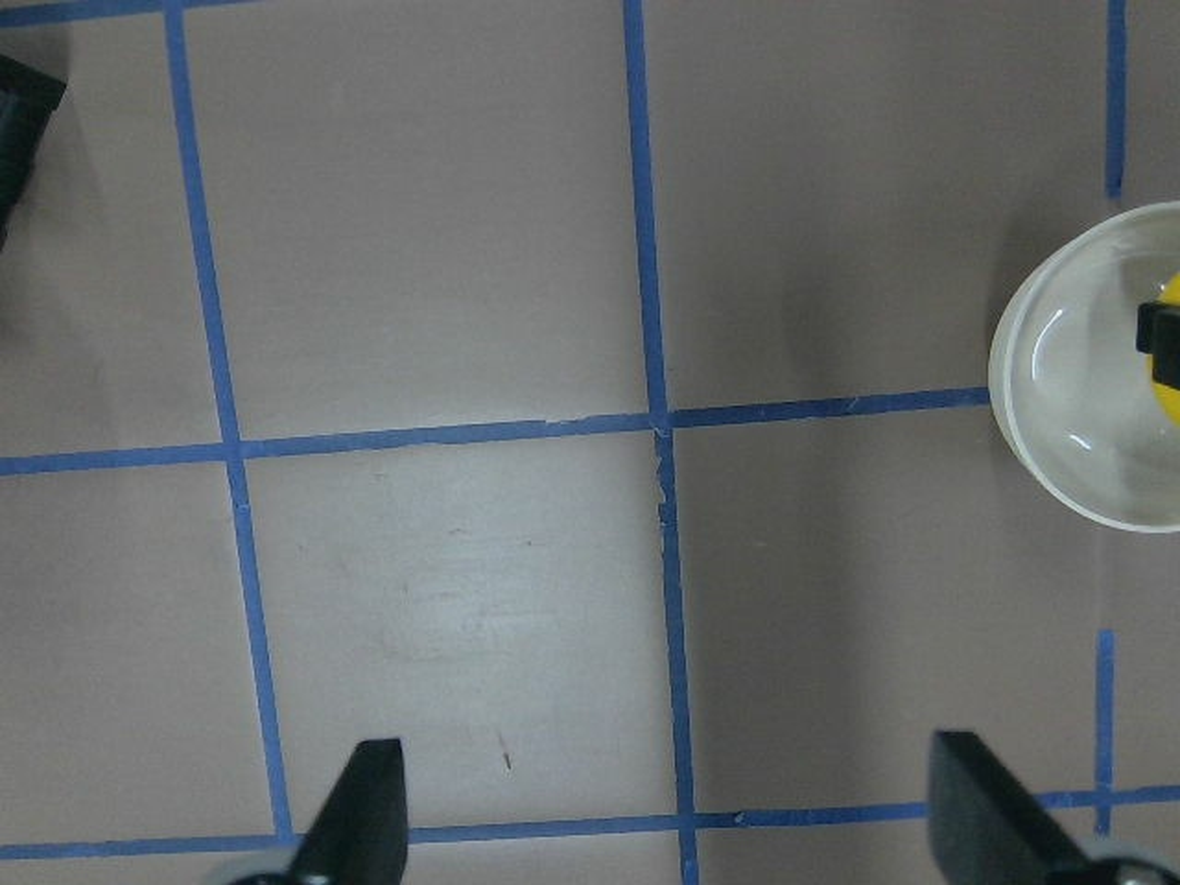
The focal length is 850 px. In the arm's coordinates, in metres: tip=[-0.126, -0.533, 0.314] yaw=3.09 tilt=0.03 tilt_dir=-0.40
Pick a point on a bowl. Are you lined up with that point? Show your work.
Bowl: at (1083, 423)
Spot straight below the gripper: (636, 489)
Offset right in the picture: about 0.241 m
Offset up in the picture: about 0.034 m
Picture right, in the arm's axes = (cos(yaw), sin(yaw)) = (cos(3.09), sin(3.09)) = (-0.999, 0.052)
Picture up, in the arm's axes = (-sin(yaw), cos(yaw)) = (-0.052, -0.999)
Move = offset right * picture right + offset up * picture up = 0.241 * (-0.999, 0.052) + 0.034 * (-0.052, -0.999) = (-0.243, -0.021) m
Goal = tip + move = (-0.126, -0.533) + (-0.243, -0.021) = (-0.369, -0.554) m
Distance to move = sqrt((-0.243)^2 + (-0.021)^2) = 0.244 m
Lined up (within 0.02 m)? 0.244 >= 0.02, so no
